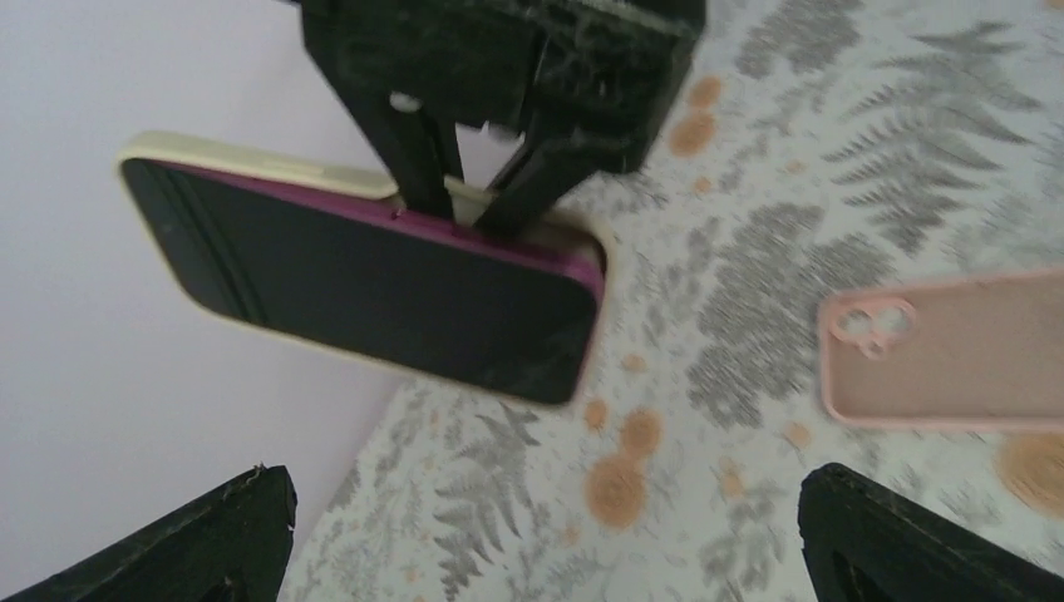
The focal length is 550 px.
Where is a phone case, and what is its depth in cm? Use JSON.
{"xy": [940, 351], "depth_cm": 27.4}
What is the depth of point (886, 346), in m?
0.290
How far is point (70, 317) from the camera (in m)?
0.367
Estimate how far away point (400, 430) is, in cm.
51.6
